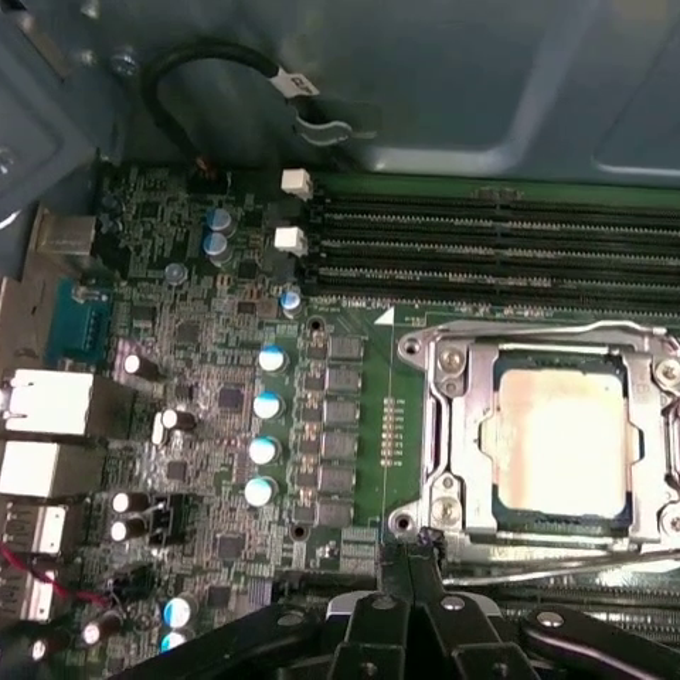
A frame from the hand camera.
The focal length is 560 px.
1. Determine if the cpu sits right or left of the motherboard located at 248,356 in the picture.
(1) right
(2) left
(1)
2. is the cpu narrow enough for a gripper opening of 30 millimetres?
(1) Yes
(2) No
(2)
